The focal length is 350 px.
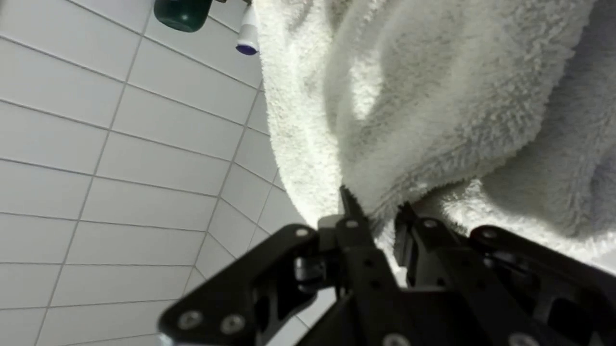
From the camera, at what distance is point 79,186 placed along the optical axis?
0.523 metres

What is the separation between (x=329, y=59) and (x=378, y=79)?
0.102 feet

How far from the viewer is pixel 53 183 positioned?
501 millimetres

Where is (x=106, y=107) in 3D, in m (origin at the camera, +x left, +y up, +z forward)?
(0.295, 0.095, 0.514)

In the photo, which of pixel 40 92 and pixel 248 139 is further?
pixel 248 139

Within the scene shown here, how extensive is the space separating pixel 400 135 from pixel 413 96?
0.017 m

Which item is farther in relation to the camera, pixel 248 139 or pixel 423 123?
pixel 248 139

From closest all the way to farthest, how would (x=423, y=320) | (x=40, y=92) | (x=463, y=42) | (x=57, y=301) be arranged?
(x=423, y=320), (x=463, y=42), (x=40, y=92), (x=57, y=301)

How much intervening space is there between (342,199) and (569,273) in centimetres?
8.2

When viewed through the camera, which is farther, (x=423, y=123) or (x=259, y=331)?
(x=423, y=123)

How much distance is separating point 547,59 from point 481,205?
5.9 cm

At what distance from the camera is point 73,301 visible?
0.570 metres

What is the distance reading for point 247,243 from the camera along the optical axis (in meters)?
0.596

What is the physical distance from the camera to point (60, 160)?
0.498 m

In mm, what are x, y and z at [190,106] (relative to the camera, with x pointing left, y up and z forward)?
(199, 111, 593)

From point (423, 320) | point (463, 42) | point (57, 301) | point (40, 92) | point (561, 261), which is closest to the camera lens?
point (423, 320)

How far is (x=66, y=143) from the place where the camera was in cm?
49.6

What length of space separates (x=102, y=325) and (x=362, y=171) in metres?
0.654

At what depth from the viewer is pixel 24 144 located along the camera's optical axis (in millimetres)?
467

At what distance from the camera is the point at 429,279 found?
0.110 meters

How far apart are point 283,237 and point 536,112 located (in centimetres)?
9.6

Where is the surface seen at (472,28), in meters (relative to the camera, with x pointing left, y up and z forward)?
(-0.059, 0.053, 0.128)

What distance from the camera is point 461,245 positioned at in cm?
10.9
